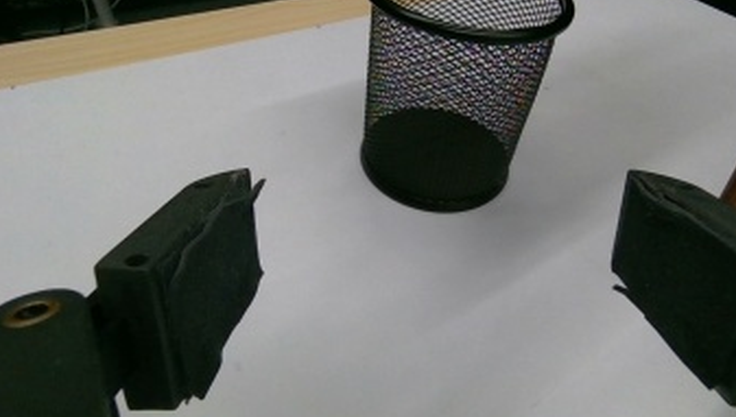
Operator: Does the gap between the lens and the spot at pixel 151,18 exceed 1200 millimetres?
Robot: yes
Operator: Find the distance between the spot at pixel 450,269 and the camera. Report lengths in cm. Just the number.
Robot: 21
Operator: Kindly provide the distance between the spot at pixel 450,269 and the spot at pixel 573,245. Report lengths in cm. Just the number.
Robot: 7
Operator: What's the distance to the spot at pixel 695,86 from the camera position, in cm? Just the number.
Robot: 34
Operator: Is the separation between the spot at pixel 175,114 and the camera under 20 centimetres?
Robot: no
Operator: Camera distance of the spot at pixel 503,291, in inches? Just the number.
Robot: 8
